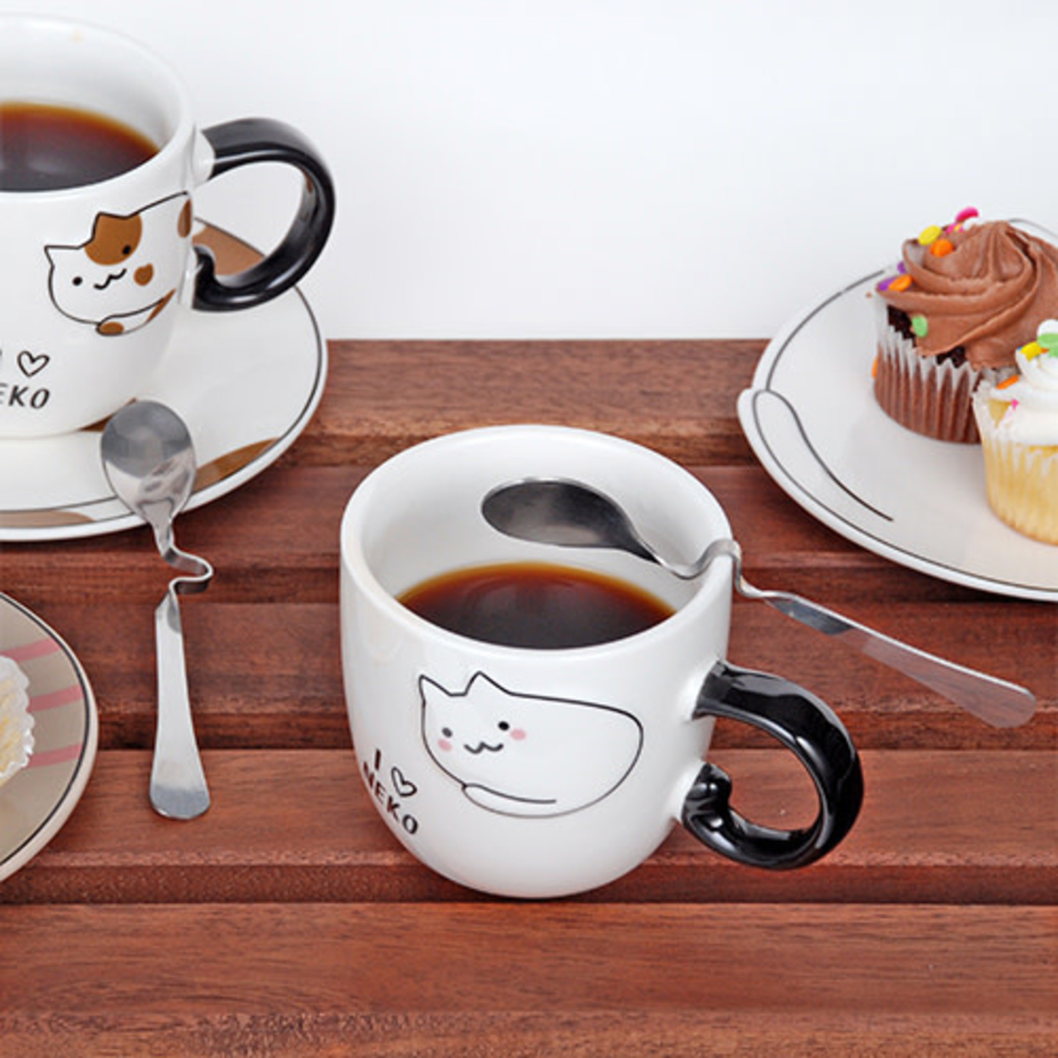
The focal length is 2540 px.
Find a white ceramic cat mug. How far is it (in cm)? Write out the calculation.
Pixel: (556, 675)
Edges: (349, 501), (798, 866)
Apparent span = √((798 − 349)² + (866 − 501)²) = 579 px
Actual span ≈ 12.0 cm
Depth = focal length × actual span ÷ apparent span = 2540 × 12.0 ÷ 579 = 52.6 cm
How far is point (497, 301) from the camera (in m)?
0.756
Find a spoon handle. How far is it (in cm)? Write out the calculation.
Pixel: (913, 661)
Edges: (741, 583), (1030, 716)
Apparent span = √((1030 − 741)² + (716 − 583)²) = 318 px
Actual span ≈ 6.9 cm
Depth = focal length × actual span ÷ apparent span = 2540 × 6.9 ÷ 318 = 55.1 cm
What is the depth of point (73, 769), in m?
0.563
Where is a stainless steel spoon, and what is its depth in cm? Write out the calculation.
Pixel: (613, 529)
Edges: (494, 491), (1032, 711)
Apparent span = √((1032 − 494)² + (711 − 491)²) = 581 px
Actual span ≈ 12.8 cm
Depth = focal length × actual span ÷ apparent span = 2540 × 12.8 ÷ 581 = 56.0 cm
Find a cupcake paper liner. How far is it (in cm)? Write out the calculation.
Pixel: (926, 386)
Edges: (877, 331), (978, 438)
Apparent span = √((978 − 877)² + (438 − 331)²) = 147 px
Actual span ≈ 3.9 cm
Depth = focal length × actual span ÷ apparent span = 2540 × 3.9 ÷ 147 = 67.4 cm
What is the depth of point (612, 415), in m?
0.687
